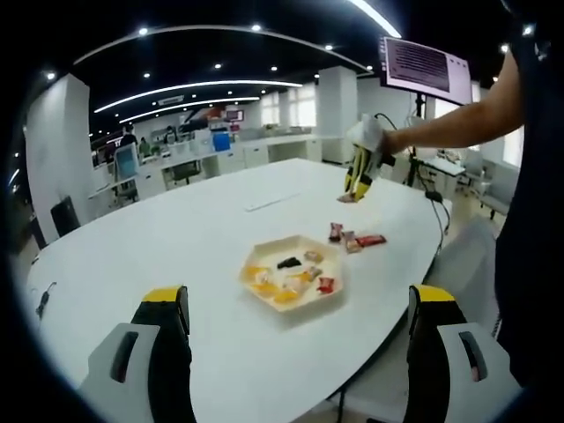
Q1. I'd like the distance from the camera to the bars at 373,240.
Options: 46.4 cm | 30.5 cm
A1. 46.4 cm

Q2. Measure the spot at 331,51 to the container at 310,304, straight line.
Options: 435.2 cm | 243.9 cm
A2. 435.2 cm

Q3. The container at 310,304 is how far from the camera?
Options: 31.5 cm | 15.6 cm
A3. 31.5 cm

Q4. Tell me the distance between the camera and the spot at 235,181.
Options: 101.9 cm | 17.6 cm | 56.8 cm | 31.7 cm
A4. 101.9 cm

Q5. For the log: distance between the spot at 271,233 and the bars at 373,240?
Options: 55.1 cm | 15.1 cm | 28.8 cm | 105.3 cm
A5. 28.8 cm

